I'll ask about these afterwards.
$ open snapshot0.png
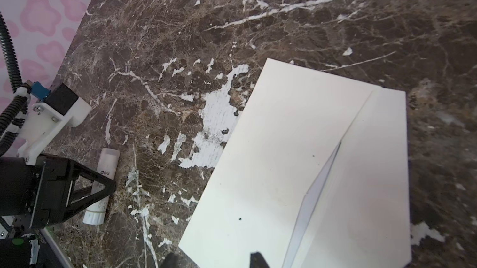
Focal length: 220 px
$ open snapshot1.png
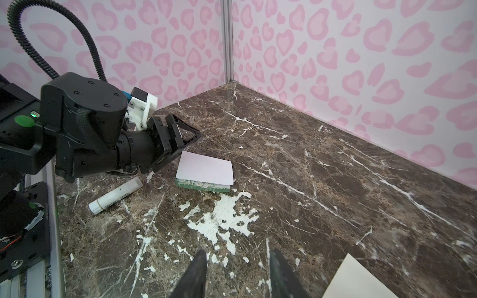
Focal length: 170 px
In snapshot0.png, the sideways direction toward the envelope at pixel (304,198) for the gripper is right.
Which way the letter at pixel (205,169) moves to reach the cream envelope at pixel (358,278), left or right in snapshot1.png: right.
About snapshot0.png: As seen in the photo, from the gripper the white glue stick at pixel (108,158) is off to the left.
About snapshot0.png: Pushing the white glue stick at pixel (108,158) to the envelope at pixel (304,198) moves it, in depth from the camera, closer
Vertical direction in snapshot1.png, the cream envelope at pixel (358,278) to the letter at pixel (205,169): up.
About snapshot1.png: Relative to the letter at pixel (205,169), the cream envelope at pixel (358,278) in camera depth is closer.
